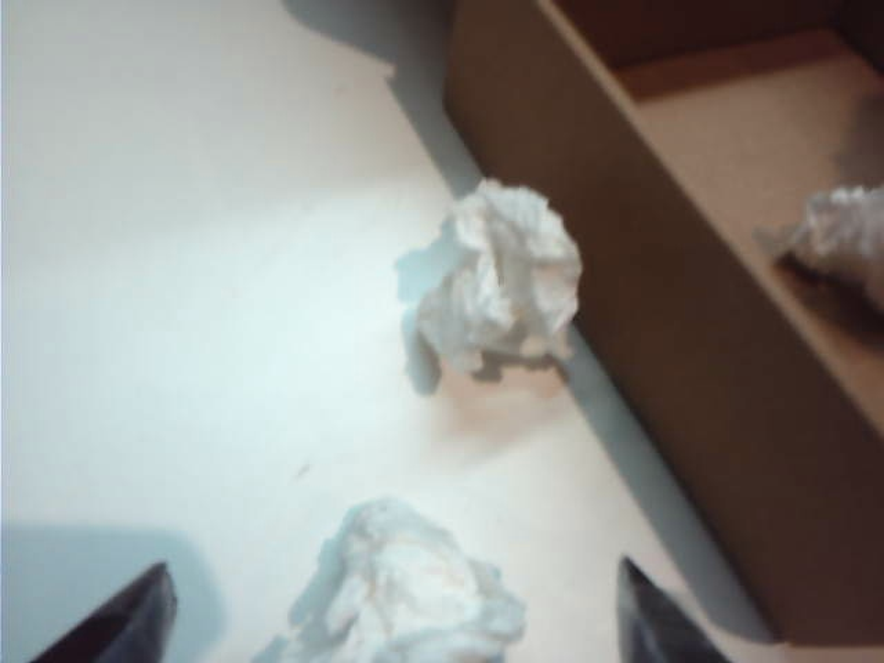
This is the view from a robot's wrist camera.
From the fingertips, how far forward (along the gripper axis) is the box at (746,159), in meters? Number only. 0.164
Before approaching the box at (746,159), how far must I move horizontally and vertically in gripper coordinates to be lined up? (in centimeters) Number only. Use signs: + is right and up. [11.2, 2.4]
